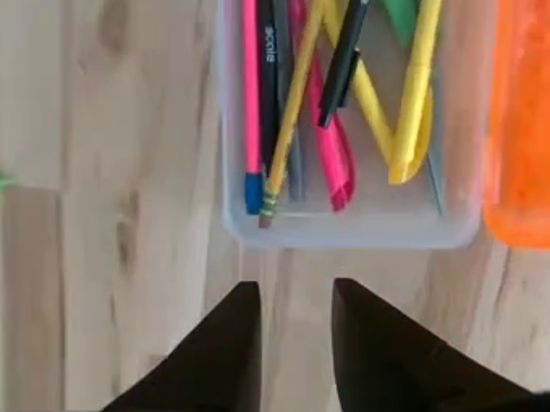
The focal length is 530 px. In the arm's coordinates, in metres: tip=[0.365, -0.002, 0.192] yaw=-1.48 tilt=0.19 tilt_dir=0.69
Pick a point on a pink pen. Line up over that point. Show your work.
Pink pen: at (332, 138)
Spot straight below the gripper: (300, 174)
Offset right in the image ≈ 0.017 m
Offset up in the image ≈ 0.022 m
Image right, in the arm's axes = (cos(yaw), sin(yaw)) = (cos(-1.48), sin(-1.48)) = (0.091, -0.996)
Image up, in the arm's axes = (-sin(yaw), cos(yaw)) = (0.996, 0.091)
Move = offset right * image right + offset up * image up = 0.017 * (0.091, -0.996) + 0.022 * (0.996, 0.091) = (0.023, -0.015) m
Target = tip + move = (0.365, -0.002) + (0.023, -0.015) = (0.388, -0.017) m
Length of the move = sqrt(0.023^2 + (-0.015)^2) = 0.027 m
Lined up before moving (within 0.02 m)? 0.027 >= 0.02, so no
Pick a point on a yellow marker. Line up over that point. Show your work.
Yellow marker: at (421, 58)
Spot straight below the gripper: (300, 174)
Offset right in the image ≈ 0.062 m
Offset up in the image ≈ 0.064 m
Image right, in the arm's axes = (cos(yaw), sin(yaw)) = (cos(-1.48), sin(-1.48)) = (0.091, -0.996)
Image up, in the arm's axes = (-sin(yaw), cos(yaw)) = (0.996, 0.091)
Move = offset right * image right + offset up * image up = 0.062 * (0.091, -0.996) + 0.064 * (0.996, 0.091) = (0.069, -0.056) m
Target = tip + move = (0.365, -0.002) + (0.069, -0.056) = (0.434, -0.058) m
Length of the move = sqrt(0.069^2 + (-0.056)^2) = 0.089 m
Lined up before moving (within 0.02 m)? 0.089 >= 0.02, so no
